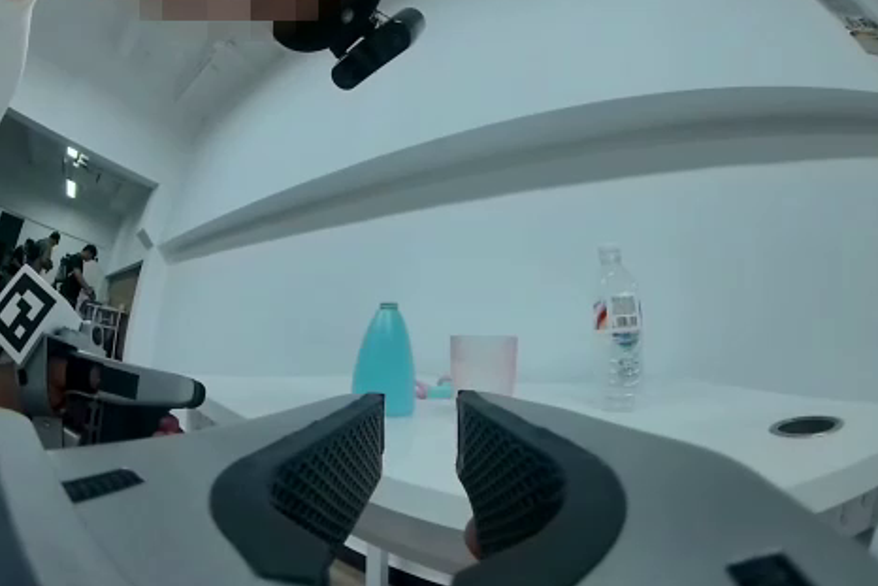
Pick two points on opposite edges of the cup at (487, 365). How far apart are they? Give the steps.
Real size ≈ 7.0 cm
Opposite edges: (451, 365), (517, 365)
Size in the image = 517 - 451 = 66 px
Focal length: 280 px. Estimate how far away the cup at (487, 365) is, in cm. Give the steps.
Distance from the camera = focal length · real size / size in the image = 280 · 7.0 / 66 = 29.7 cm
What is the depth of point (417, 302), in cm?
93.6
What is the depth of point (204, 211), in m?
1.807
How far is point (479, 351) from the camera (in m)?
0.282
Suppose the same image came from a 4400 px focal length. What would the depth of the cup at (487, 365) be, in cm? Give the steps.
Distance from the camera = focal length · real size / size in the image = 4400 · 7.0 / 66 = 466.7 cm
